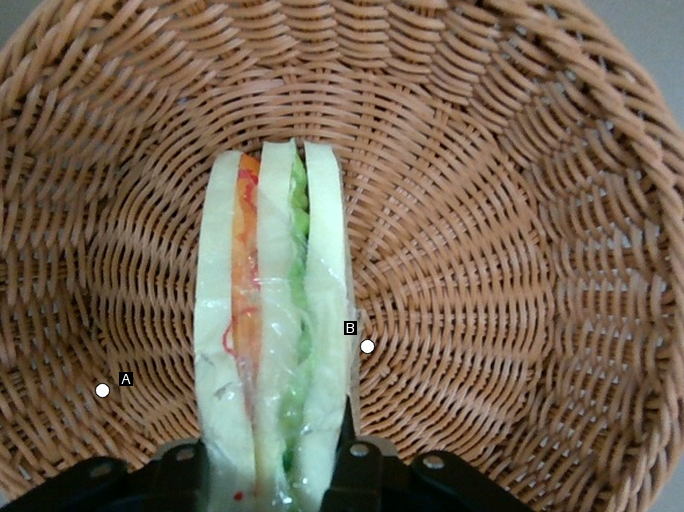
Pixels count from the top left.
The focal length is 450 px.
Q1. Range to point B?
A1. 212 mm.

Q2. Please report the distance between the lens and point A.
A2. 216 mm.

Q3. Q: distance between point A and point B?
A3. 131 mm.

